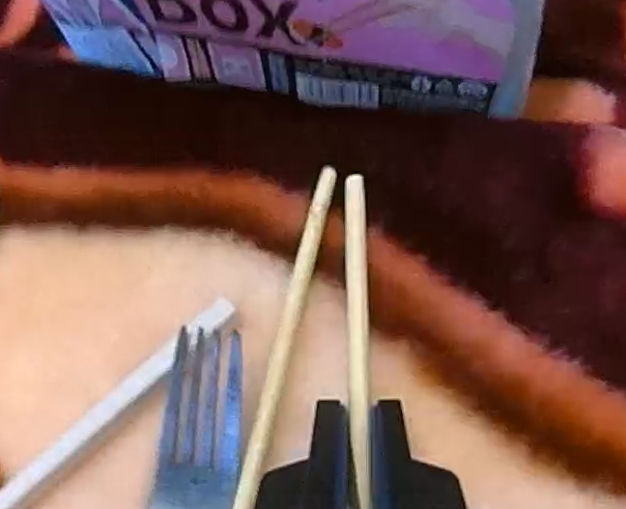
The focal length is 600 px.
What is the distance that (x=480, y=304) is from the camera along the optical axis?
0.14 metres

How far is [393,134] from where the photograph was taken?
173mm

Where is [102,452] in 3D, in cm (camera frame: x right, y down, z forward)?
(-5.4, 5.0, 14.0)

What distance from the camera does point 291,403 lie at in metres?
0.14

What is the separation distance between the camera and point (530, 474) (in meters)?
0.12

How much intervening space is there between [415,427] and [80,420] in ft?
0.28

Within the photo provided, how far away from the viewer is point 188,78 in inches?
7.86

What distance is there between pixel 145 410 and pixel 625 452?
11.7 cm

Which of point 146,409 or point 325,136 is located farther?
point 325,136

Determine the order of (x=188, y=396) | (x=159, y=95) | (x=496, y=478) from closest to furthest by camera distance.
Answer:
(x=496, y=478) → (x=188, y=396) → (x=159, y=95)

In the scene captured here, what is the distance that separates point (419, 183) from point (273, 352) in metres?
0.06

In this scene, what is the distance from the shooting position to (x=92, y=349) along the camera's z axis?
0.506 ft

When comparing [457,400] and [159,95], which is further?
[159,95]

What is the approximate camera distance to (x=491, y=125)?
6.61 inches

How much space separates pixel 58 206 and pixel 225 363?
0.09 m

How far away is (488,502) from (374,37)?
122mm

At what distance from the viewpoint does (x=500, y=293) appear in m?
0.14

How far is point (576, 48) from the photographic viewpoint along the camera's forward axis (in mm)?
194

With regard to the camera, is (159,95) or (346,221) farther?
(159,95)

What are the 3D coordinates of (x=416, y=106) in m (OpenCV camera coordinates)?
(0.032, -0.046, 0.177)

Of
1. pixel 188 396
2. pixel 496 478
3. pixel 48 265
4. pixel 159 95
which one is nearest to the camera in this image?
pixel 496 478

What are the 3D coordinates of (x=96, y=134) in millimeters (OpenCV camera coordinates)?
(-77, -42, 196)

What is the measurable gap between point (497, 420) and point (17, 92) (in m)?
0.22
